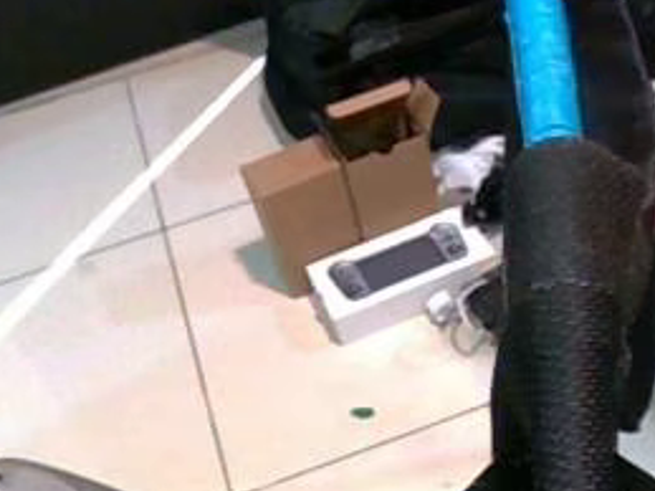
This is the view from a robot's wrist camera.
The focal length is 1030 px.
Depth order question: does the point at x=613, y=348 come after the point at x=393, y=198 going away from the camera? Return a boolean. -> False
Depth order question: does the point at x=544, y=310 come after the point at x=466, y=315 going away from the camera? Return a boolean. -> False
Depth order question: does the point at x=206, y=428 come after the point at x=557, y=406 going away from the camera? Return a boolean. -> True
Can you tell how far the point at x=598, y=322 is from the camera (cm)? -> 9.0
Straight-line distance, the point at x=544, y=310 to the point at x=598, y=322 (cm)? -> 0.5
What is the distance between the point at x=557, y=406 and the point at x=393, y=198, measured point to point (cm)? -> 131.0
How distant is the point at x=466, y=315 from the point at x=613, y=348 (cm)? -> 123.7
